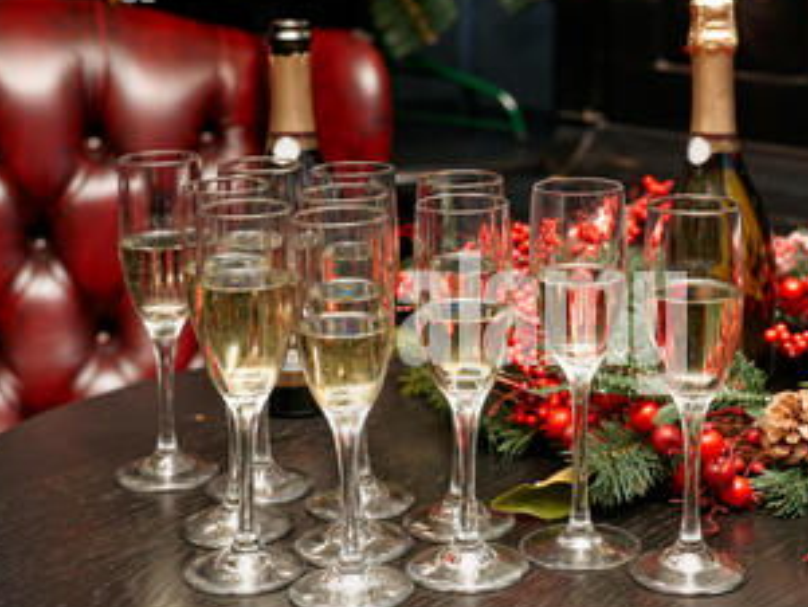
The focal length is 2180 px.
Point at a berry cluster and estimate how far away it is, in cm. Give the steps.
Location: (712, 455)
Edge pixels: (626, 409), (755, 495)
Size in the image = √((755 − 626)² + (495 − 409)²) = 155 px
Real size ≈ 9.7 cm
Distance = focal length × real size ÷ size in the image = 2180 × 9.7 ÷ 155 = 136.4 cm
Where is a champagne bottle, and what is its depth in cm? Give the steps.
Location: (291, 149)
Edge pixels: (291, 20), (293, 414)
Size in the image = √((293 − 291)² + (414 − 20)²) = 394 px
Real size ≈ 27.6 cm
Distance = focal length × real size ÷ size in the image = 2180 × 27.6 ÷ 394 = 152.7 cm
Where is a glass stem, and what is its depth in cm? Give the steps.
Location: (581, 457)
Edge pixels: (578, 533), (581, 377)
Size in the image = √((581 − 578)² + (533 − 377)²) = 156 px
Real size ≈ 9.3 cm
Distance = focal length × real size ÷ size in the image = 2180 × 9.3 ÷ 156 = 130.0 cm
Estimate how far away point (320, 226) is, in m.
1.172
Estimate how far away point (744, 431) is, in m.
1.391
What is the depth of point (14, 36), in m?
1.910
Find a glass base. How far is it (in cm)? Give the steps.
Location: (350, 592)
Edge pixels: (291, 597), (412, 586)
Size in the image = √((412 − 291)² + (597 − 586)²) = 121 px
Real size ≈ 6.9 cm
Distance = focal length × real size ÷ size in the image = 2180 × 6.9 ÷ 121 = 124.3 cm
